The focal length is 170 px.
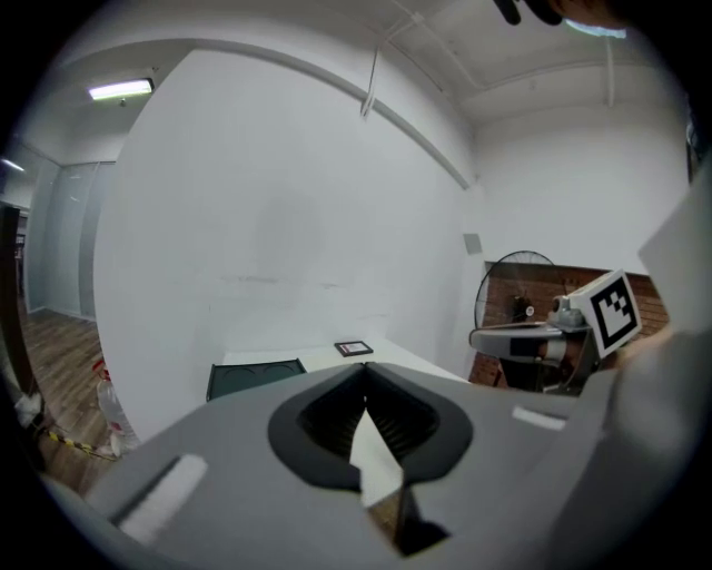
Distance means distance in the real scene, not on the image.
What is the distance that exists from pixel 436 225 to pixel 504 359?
3.920 feet

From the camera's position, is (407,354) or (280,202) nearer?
(280,202)

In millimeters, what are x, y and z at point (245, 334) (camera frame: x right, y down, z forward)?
(-419, 188, 546)

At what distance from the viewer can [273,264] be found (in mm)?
582

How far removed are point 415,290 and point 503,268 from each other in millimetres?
1145

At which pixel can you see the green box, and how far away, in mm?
(255, 379), 340 mm

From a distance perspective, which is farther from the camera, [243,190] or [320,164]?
[320,164]

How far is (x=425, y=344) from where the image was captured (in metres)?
1.21

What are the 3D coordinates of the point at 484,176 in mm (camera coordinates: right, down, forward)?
(1335, -1137, 1329)

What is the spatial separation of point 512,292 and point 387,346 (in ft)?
4.73

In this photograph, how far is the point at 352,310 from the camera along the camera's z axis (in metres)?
0.80

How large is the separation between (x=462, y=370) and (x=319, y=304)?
178.8 centimetres

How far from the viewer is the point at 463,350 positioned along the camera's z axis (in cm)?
154.0

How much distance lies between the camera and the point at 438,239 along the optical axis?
115.8 cm

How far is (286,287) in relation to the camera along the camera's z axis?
61.9 centimetres

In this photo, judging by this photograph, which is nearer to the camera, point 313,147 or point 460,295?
point 313,147

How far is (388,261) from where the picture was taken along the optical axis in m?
0.89

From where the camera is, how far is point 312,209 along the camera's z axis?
63.7 centimetres
